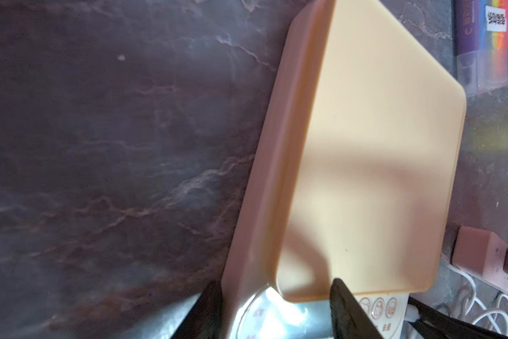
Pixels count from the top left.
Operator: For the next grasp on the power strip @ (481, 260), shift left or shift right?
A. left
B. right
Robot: B. right
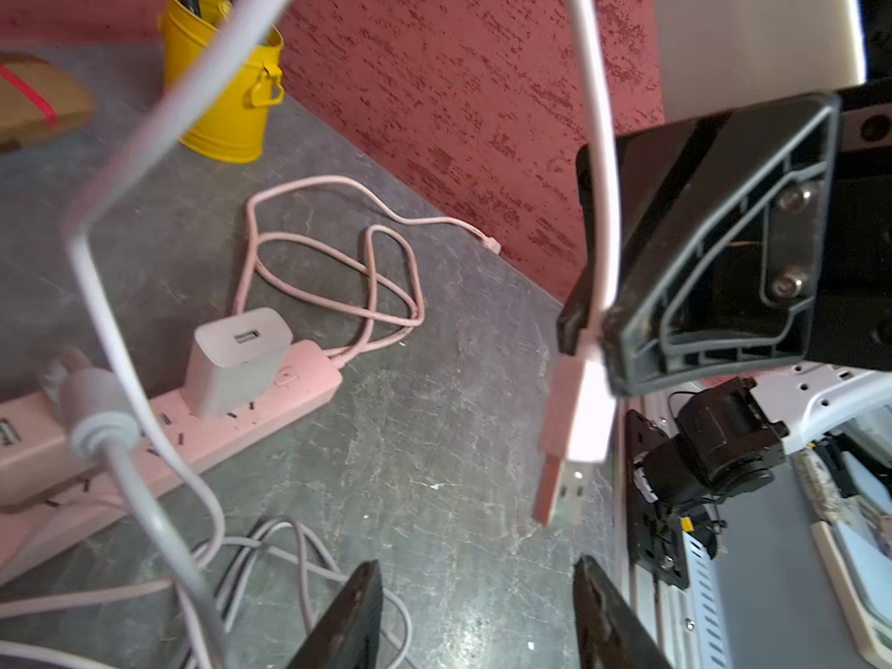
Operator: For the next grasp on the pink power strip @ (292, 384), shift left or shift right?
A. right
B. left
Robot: B. left
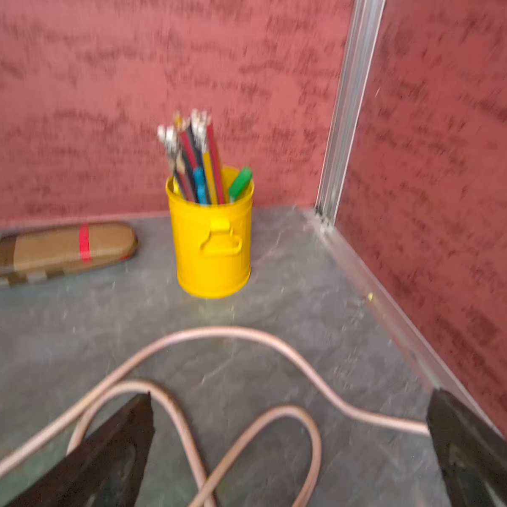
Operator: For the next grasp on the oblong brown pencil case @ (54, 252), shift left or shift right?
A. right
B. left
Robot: B. left
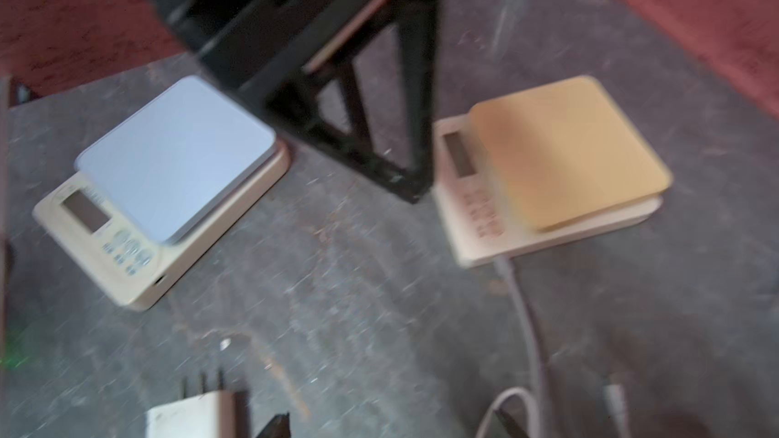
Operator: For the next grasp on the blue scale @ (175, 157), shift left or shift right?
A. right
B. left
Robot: B. left
